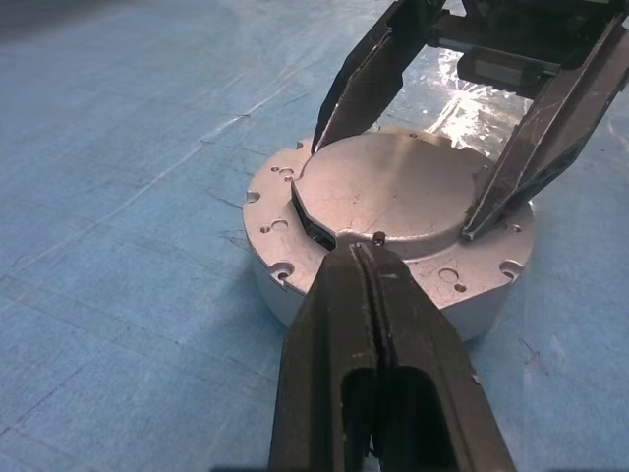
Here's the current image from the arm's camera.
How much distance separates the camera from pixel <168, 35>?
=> about 36.7 centimeters
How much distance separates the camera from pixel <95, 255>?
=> about 16.1 centimeters
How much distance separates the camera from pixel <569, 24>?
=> about 12.2 centimeters
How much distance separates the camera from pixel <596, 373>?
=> about 12.2 centimeters
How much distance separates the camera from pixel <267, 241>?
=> about 11.7 centimeters
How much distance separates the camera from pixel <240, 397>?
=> about 11.8 centimeters
